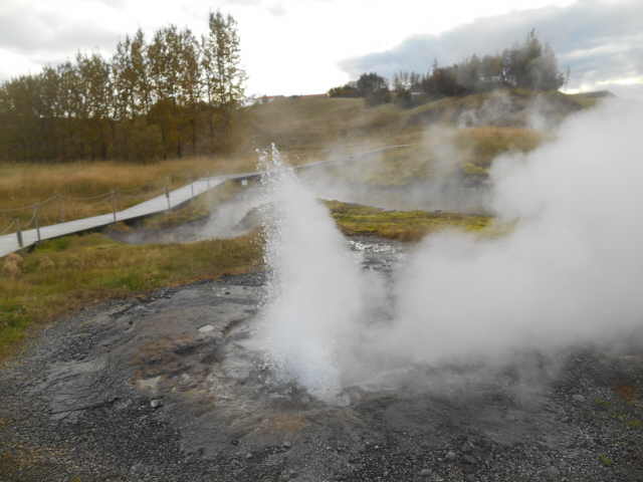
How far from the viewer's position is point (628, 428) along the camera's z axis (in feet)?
15.9

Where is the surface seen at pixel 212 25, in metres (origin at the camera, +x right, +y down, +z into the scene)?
(-8.06, -15.94, 34.59)

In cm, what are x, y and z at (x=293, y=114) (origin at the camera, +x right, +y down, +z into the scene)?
(-446, -2033, 7544)

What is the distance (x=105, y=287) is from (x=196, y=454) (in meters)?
6.49

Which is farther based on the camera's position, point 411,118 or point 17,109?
point 411,118

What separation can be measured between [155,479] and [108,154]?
3386cm

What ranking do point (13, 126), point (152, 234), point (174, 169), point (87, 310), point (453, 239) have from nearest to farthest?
point (87, 310) < point (453, 239) < point (152, 234) < point (174, 169) < point (13, 126)

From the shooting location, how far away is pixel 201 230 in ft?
54.4

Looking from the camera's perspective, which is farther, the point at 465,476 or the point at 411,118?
the point at 411,118

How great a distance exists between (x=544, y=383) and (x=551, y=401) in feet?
1.18

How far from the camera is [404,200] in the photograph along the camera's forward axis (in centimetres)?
2269

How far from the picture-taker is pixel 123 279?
10.5 meters

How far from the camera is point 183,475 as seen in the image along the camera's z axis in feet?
14.4

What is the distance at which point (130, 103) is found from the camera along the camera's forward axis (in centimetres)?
3312

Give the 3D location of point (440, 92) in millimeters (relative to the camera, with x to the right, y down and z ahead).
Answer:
(14952, -18611, 58750)

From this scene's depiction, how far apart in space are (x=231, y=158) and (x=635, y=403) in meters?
32.4

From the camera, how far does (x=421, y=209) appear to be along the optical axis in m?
20.0

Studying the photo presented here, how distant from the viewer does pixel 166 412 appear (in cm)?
544

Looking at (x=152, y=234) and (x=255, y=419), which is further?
(x=152, y=234)

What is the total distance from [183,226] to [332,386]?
12.5 meters

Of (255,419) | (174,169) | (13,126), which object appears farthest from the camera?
(13,126)

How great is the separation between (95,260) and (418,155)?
70.7 feet

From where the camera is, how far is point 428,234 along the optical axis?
14.0 meters
